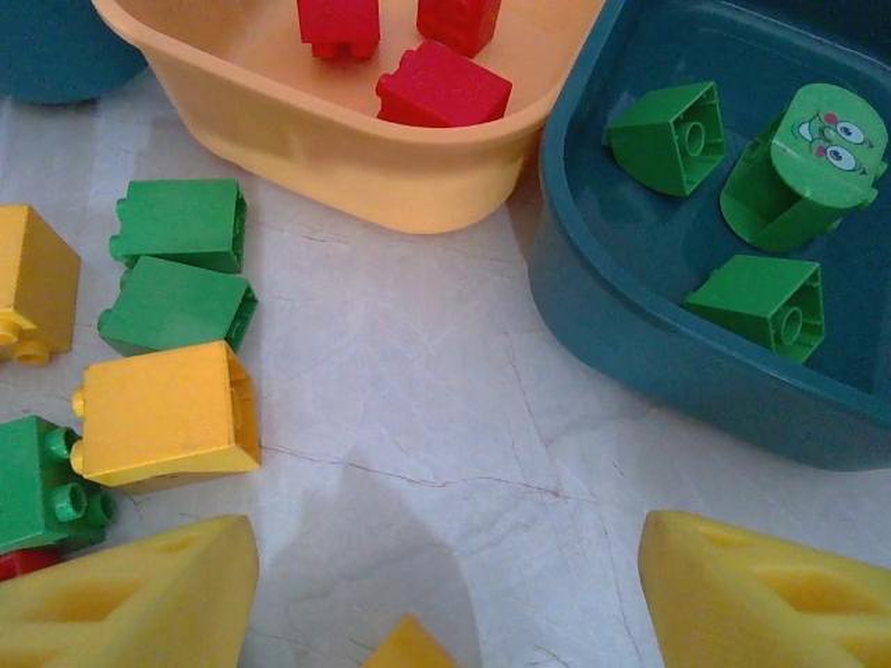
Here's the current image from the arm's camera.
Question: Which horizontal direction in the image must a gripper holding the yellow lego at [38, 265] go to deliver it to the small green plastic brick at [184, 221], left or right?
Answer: Right

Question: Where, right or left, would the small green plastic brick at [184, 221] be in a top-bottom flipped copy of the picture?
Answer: Left

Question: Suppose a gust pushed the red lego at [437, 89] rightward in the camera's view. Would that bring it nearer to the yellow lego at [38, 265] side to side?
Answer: No

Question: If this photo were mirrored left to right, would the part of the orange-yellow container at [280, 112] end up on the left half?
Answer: No

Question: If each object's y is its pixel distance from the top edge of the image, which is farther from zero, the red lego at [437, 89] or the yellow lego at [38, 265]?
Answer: The yellow lego

